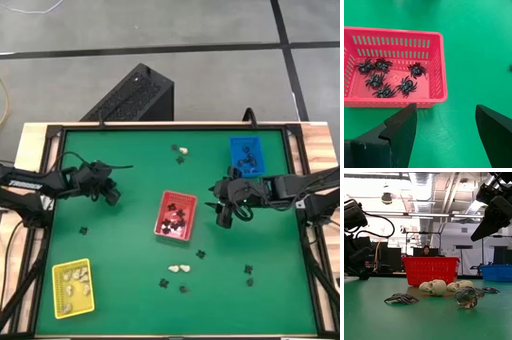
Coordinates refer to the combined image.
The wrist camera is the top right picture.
the red tray at [440, 70] from gripper fingertips (meters):
0.10
